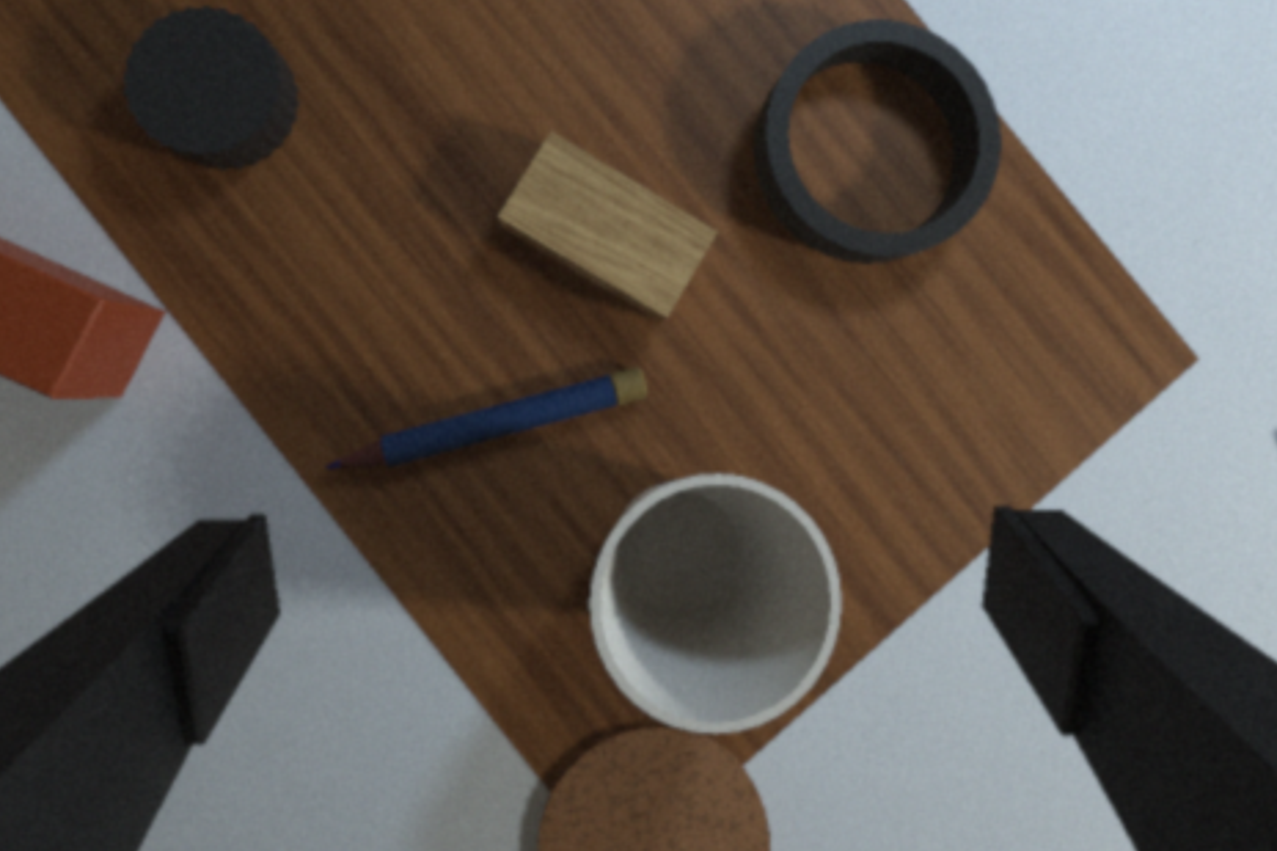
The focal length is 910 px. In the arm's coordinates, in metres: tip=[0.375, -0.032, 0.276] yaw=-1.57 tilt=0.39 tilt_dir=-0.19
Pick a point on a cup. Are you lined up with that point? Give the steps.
Cup: pixel (714, 601)
Going straight down, the gripper lands at: (581, 445)
Error right in the image ≈ 0.051 m
Error up in the image ≈ -0.061 m
Image right, in the arm's axes = (cos(yaw), sin(yaw)) = (cos(-1.57), sin(-1.57)) = (0.001, -1.000)
Image up, in the arm's axes = (-sin(yaw), cos(yaw)) = (1.000, 0.001)
Move = error right * image right + error up * image up = 0.051 * (0.001, -1.000) + (-0.061) * (1.000, 0.001) = (-0.061, -0.051) m
Goal = tip + move = (0.375, -0.032) + (-0.061, -0.051) = (0.314, -0.083) m
Length of the move = sqrt((-0.061)^2 + (-0.051)^2) = 0.080 m
Lined up (within 0.02 m)? 0.080 >= 0.02, so no
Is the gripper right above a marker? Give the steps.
Marker: pixel (499, 419)
Going straight down, the gripper lands at: (581, 445)
Error right in the image ≈ -0.031 m
Error up in the image ≈ 0.011 m
Image right, in the arm's axes = (cos(yaw), sin(yaw)) = (cos(-1.57), sin(-1.57)) = (0.001, -1.000)
Image up, in the arm's axes = (-sin(yaw), cos(yaw)) = (1.000, 0.001)
Move = error right * image right + error up * image up = -0.031 * (0.001, -1.000) + 0.011 * (1.000, 0.001) = (0.011, 0.031) m
Goal = tip + move = (0.375, -0.032) + (0.011, 0.031) = (0.386, -0.001) m
Length of the move = sqrt(0.011^2 + 0.031^2) = 0.033 m
Lined up (within 0.02 m)? 0.033 >= 0.02, so no
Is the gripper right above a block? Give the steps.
Block: pixel (606, 227)
Going straight down, the gripper lands at: (581, 445)
Error right in the image ≈ 0.010 m
Error up in the image ≈ 0.083 m
Image right, in the arm's axes = (cos(yaw), sin(yaw)) = (cos(-1.57), sin(-1.57)) = (0.001, -1.000)
Image up, in the arm's axes = (-sin(yaw), cos(yaw)) = (1.000, 0.001)
Move = error right * image right + error up * image up = 0.010 * (0.001, -1.000) + 0.083 * (1.000, 0.001) = (0.083, -0.010) m
Goal = tip + move = (0.375, -0.032) + (0.083, -0.010) = (0.458, -0.042) m
Length of the move = sqrt(0.083^2 + (-0.010)^2) = 0.084 m
Lined up (within 0.02 m)? 0.084 >= 0.02, so no
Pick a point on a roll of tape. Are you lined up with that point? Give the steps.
Roll of tape: pixel (945, 89)
Going straight down, the gripper lands at: (581, 445)
Error right in the image ≈ 0.148 m
Error up in the image ≈ 0.141 m
Image right, in the arm's axes = (cos(yaw), sin(yaw)) = (cos(-1.57), sin(-1.57)) = (0.001, -1.000)
Image up, in the arm's axes = (-sin(yaw), cos(yaw)) = (1.000, 0.001)
Move = error right * image right + error up * image up = 0.148 * (0.001, -1.000) + 0.141 * (1.000, 0.001) = (0.141, -0.148) m
Goal = tip + move = (0.375, -0.032) + (0.141, -0.148) = (0.516, -0.180) m
Length of the move = sqrt(0.141^2 + (-0.148)^2) = 0.204 m
Lined up (within 0.02 m)? 0.204 >= 0.02, so no
